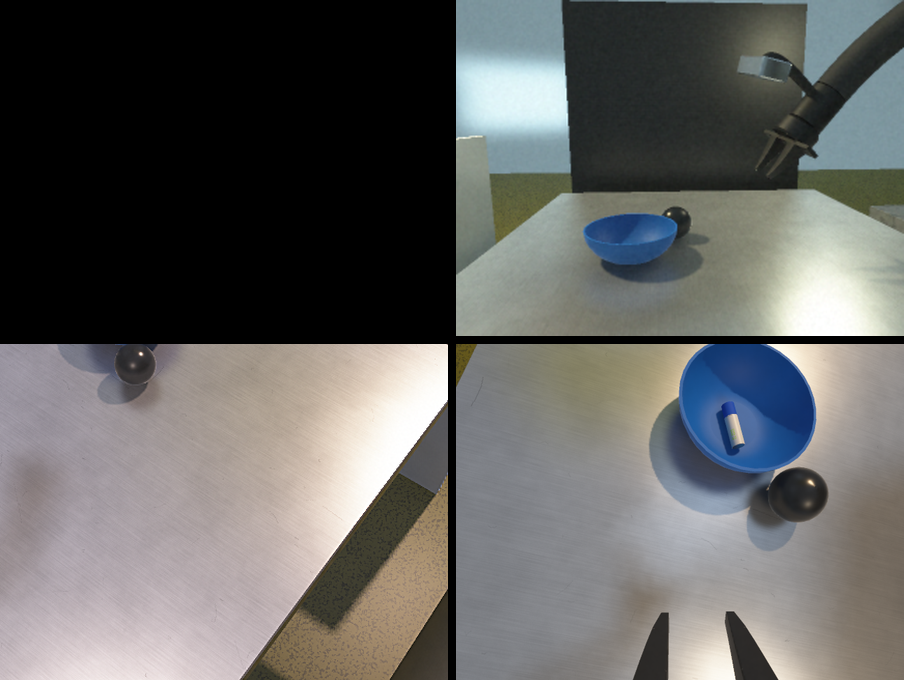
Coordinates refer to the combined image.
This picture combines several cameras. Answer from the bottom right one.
nearest fingertip candidate the ball vs the battery:
ball
fingertips to the bowl along approach axis (cm):
24.0
the bowl left-right relation to gripper:
right
